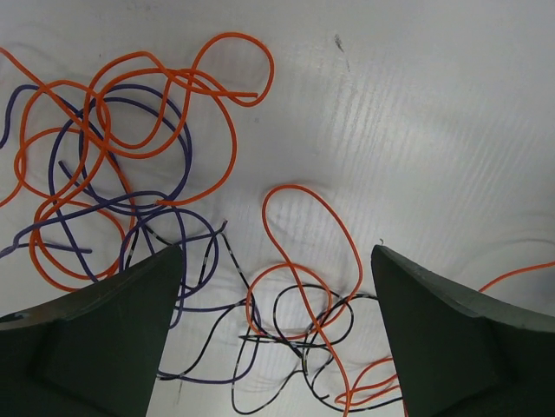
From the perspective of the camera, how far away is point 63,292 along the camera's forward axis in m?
0.203

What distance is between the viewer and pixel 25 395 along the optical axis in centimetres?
6.4

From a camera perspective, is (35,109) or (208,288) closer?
(35,109)

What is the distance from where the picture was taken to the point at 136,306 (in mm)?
104

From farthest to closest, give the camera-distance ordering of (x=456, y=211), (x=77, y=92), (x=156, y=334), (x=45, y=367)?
1. (x=456, y=211)
2. (x=77, y=92)
3. (x=156, y=334)
4. (x=45, y=367)

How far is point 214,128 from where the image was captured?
6.46 inches

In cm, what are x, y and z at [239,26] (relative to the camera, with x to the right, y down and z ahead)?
(-1.1, -8.2, 14.7)

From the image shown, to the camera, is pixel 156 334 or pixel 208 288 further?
pixel 208 288

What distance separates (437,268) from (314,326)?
85 millimetres

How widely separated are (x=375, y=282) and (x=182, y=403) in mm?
184

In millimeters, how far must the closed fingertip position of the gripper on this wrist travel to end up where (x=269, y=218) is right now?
39

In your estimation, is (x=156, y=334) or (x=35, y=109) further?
(x=35, y=109)

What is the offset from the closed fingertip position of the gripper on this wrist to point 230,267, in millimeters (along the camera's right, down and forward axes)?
(-19, 12, 48)

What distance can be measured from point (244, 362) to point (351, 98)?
179 millimetres

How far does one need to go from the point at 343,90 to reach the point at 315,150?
3.1 centimetres

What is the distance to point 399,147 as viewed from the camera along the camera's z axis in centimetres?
17.2

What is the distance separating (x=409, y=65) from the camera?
0.156m

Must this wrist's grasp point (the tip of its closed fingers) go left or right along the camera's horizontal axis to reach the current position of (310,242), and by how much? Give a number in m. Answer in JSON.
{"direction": "right", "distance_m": 0.027}

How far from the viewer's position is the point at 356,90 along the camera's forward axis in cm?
16.0

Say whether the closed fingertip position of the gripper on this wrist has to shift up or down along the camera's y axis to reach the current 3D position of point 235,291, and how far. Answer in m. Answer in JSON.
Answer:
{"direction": "down", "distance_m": 0.027}

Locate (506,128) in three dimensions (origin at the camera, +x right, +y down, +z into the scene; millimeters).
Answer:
(124, -46, 170)

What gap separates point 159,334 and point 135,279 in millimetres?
29

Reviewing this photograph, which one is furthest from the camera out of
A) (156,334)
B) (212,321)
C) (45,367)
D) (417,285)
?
(212,321)

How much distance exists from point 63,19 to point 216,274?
0.460 feet

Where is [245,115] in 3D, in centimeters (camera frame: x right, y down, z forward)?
(-1.0, -4.8, 16.2)

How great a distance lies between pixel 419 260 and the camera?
201 mm

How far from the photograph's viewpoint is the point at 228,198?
18.0 cm
